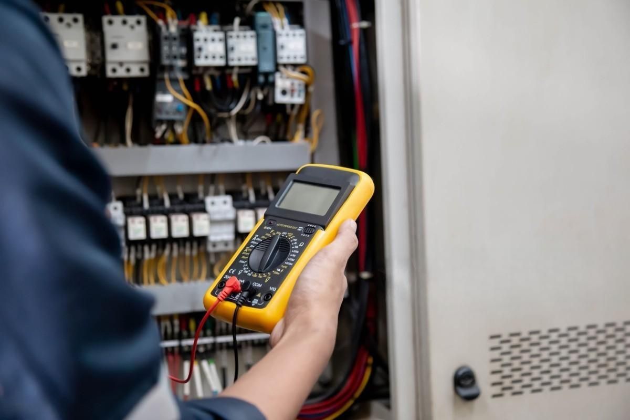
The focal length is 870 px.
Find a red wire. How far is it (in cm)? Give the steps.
Position in the image: (195, 344)
Endpoints: (179, 382), (217, 299)
Size in pixels = sqrt((217 - 179)^2 + (382 - 299)^2) = 91 px
Real size: about 8.2 cm
Distance = focal length * real size / size in pixels = 870 * 8.2 / 91 = 78.4 cm
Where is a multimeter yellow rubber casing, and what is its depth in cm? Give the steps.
Position in the image: (289, 241)
Endpoints: (224, 321), (347, 168)
Size in pixels = sqrt((347 - 224)^2 + (321 - 168)^2) = 196 px
Real size: about 19.3 cm
Distance = focal length * real size / size in pixels = 870 * 19.3 / 196 = 85.7 cm
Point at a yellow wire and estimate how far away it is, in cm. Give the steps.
Position in the image: (189, 104)
Endpoints: (164, 73), (211, 137)
Size in pixels = sqrt((211 - 164)^2 + (137 - 73)^2) = 79 px
Real size: about 11.4 cm
Distance = focal length * real size / size in pixels = 870 * 11.4 / 79 = 125.5 cm
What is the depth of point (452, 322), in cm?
108.4
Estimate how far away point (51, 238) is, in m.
0.498
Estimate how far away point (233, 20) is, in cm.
134.8
